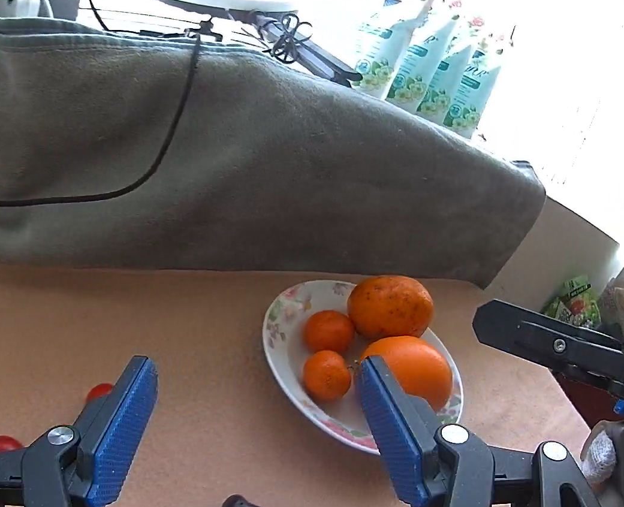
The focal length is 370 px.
- depth from camera for the point at (42, 84)
1) 38 millimeters 2) 344 millimeters 3) 165 millimeters 4) 79 millimeters
- 3)
- depth from camera for the point at (513, 106)
1) 703 millimeters 2) 1358 millimeters
- 2)
- depth from camera for the point at (323, 162)
1) 881 millimeters 2) 501 millimeters 3) 285 millimeters
- 3)
- depth from camera for the point at (323, 356)
1) 253 millimeters 2) 457 millimeters
- 1)
- depth from camera for the point at (352, 445)
1) 359 millimeters 2) 202 millimeters
- 2)
- depth from camera for the point at (470, 440)
1) 142 millimeters 2) 275 millimeters 3) 73 millimeters 4) 532 millimeters
- 3)
- What's the camera's distance to the point at (382, 165)?
1) 123 millimeters 2) 197 millimeters 3) 317 millimeters
- 3)
- What's the 3D distance the point at (513, 106) to the point at (352, 445)?
1) 1637 millimeters 2) 944 millimeters 3) 2840 millimeters 4) 4925 millimeters
- 1)
